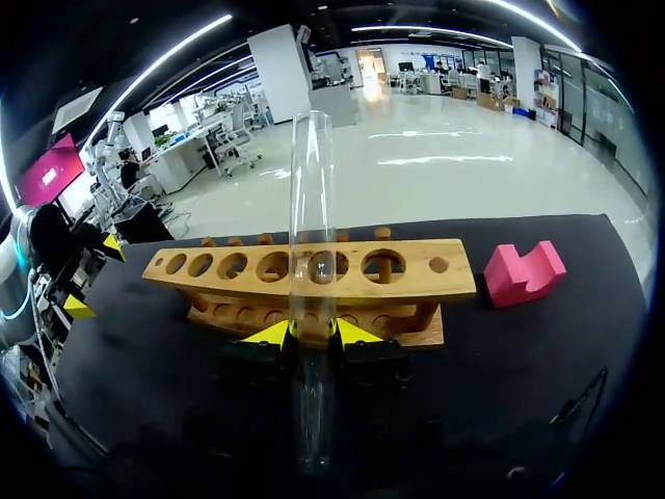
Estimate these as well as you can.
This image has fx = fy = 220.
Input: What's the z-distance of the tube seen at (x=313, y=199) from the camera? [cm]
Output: The tube seen at (x=313, y=199) sits about 10.2 centimetres away.
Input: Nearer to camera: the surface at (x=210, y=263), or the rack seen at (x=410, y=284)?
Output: The nearer one is the rack seen at (x=410, y=284).
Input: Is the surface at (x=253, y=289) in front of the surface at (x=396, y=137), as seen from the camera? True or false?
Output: True.
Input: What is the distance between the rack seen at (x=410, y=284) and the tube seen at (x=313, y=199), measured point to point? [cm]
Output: That's roughly 6.1 centimetres.
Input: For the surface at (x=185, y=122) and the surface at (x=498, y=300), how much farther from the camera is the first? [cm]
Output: 452.8 centimetres more distance.
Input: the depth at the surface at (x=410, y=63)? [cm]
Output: Depth: 410.5 centimetres.
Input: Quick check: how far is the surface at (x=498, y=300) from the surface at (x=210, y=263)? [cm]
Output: It comes to 23.5 centimetres.
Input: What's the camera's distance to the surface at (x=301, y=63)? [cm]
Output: Depth: 348.4 centimetres.
